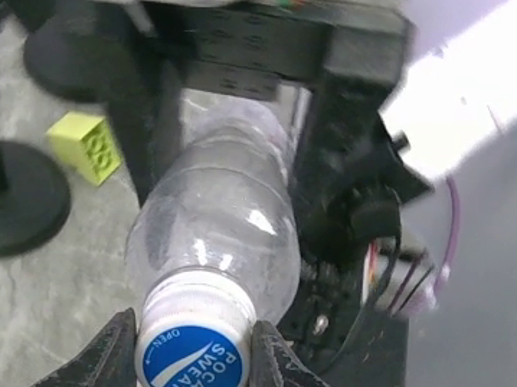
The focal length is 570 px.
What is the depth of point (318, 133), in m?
0.17
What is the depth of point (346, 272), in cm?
47.0
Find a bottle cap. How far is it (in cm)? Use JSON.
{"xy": [198, 317], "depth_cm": 13.2}
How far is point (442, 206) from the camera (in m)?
0.55
